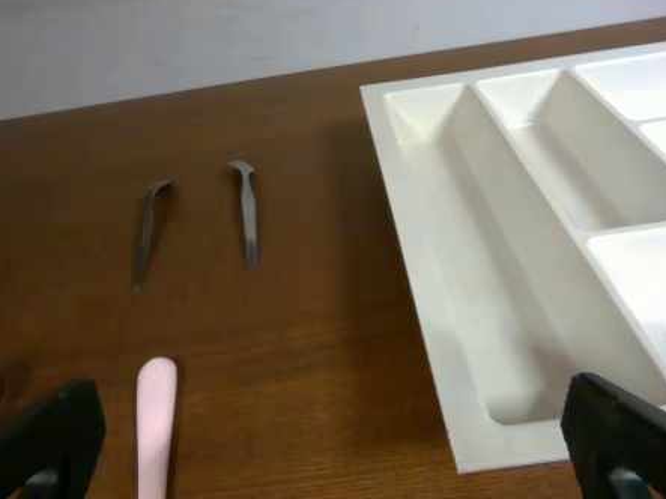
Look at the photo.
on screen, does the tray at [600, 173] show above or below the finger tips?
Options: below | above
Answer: above
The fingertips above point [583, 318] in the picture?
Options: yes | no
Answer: no
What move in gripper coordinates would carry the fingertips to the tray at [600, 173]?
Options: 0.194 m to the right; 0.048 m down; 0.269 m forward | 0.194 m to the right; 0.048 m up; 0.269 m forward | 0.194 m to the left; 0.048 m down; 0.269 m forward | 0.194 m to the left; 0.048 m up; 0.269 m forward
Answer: 0.194 m to the right; 0.048 m down; 0.269 m forward
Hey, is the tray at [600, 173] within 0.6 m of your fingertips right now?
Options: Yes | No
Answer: Yes
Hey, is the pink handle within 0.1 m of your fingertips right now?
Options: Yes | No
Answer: No
